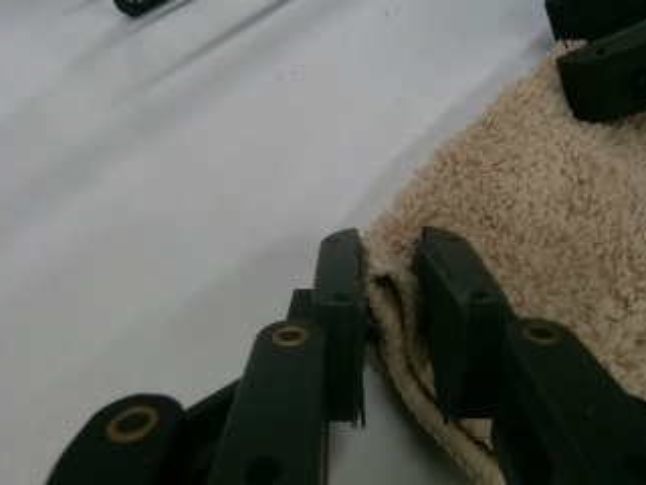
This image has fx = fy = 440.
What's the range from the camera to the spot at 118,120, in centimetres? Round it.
Depth: 13 centimetres.
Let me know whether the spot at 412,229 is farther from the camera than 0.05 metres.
yes
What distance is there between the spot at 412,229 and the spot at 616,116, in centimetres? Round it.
I'd say 7 centimetres.
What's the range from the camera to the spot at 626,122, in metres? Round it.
It's 0.12 metres away.
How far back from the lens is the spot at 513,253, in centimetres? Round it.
It's 10 centimetres away.
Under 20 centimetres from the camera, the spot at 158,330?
yes
